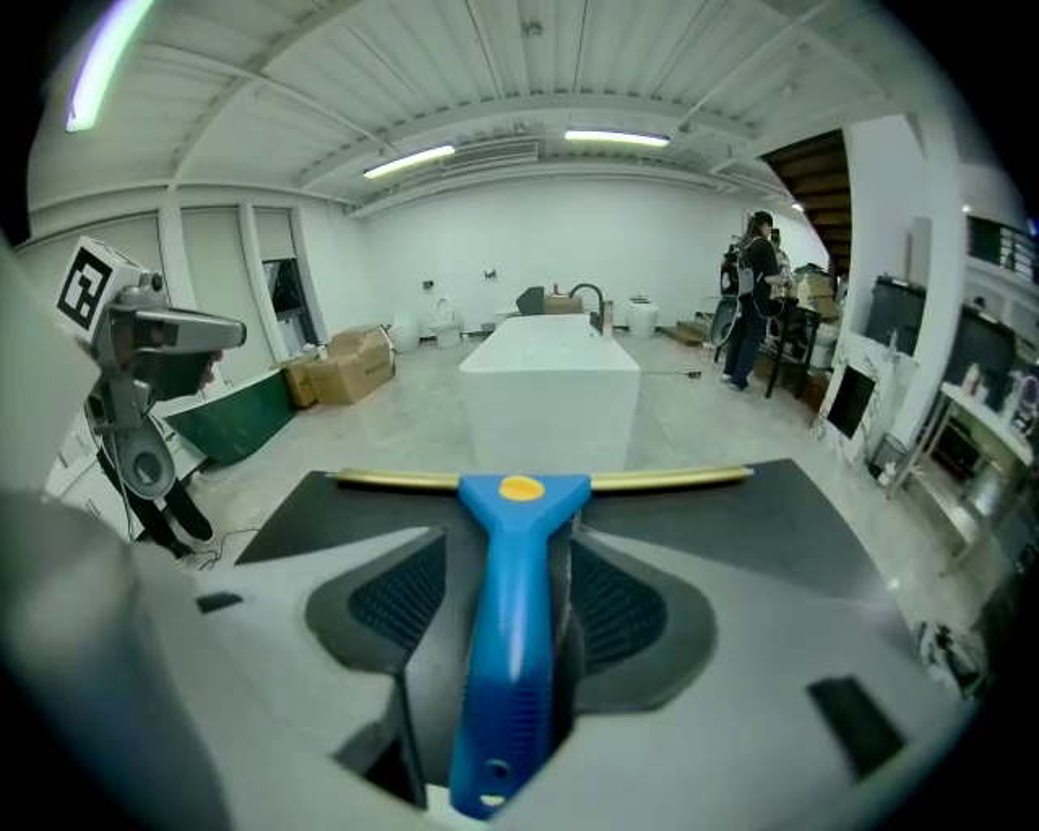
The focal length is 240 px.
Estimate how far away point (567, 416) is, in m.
1.02
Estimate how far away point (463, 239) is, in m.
3.47
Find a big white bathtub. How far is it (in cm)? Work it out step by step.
Position in the image: (549, 390)
Edges: (465, 394), (637, 394)
Apparent size = 637 - 465 = 172 px
Physical size ≈ 72.4 cm
Distance = focal length · physical size / apparent size = 240 · 72.4 / 172 = 101.0 cm
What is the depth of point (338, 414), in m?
2.14
